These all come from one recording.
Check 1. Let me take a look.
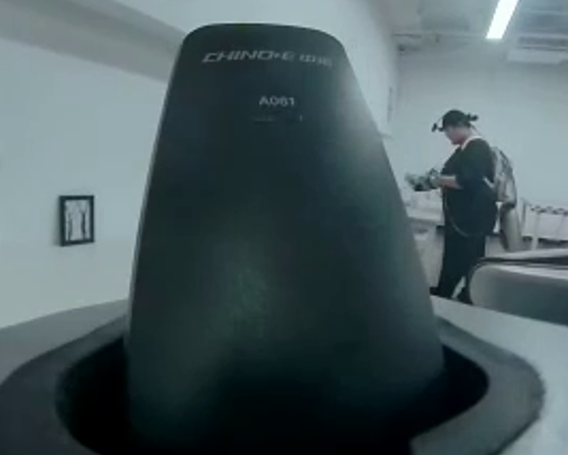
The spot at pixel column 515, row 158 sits 3.8 m from the camera.
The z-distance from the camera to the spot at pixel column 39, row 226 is 0.8 m.
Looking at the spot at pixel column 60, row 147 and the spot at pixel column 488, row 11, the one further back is the spot at pixel column 488, row 11.
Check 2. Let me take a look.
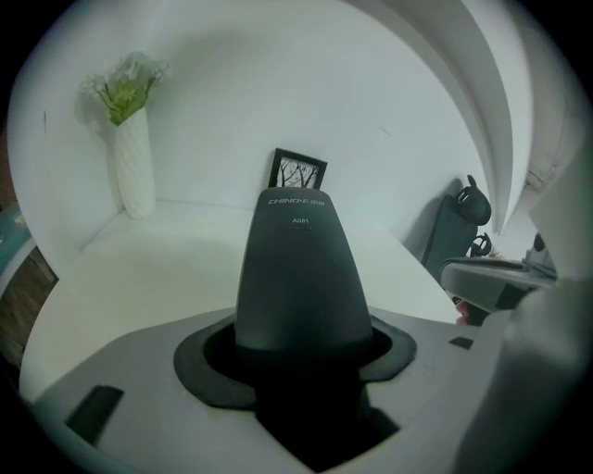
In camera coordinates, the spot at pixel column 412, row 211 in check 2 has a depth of 0.4 m.
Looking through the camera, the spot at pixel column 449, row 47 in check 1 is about 3.9 m away.
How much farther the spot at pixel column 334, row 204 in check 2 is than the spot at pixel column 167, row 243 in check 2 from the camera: 0.2 m.
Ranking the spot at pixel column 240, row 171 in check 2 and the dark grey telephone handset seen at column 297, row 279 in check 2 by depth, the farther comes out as the spot at pixel column 240, row 171 in check 2.
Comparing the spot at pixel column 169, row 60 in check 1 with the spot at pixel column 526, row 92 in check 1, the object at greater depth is the spot at pixel column 526, row 92 in check 1.
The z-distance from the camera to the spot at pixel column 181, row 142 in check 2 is 0.2 m.
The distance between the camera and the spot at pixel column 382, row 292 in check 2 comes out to 0.2 m.
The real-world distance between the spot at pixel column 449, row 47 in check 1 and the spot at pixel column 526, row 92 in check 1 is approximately 1.3 m.
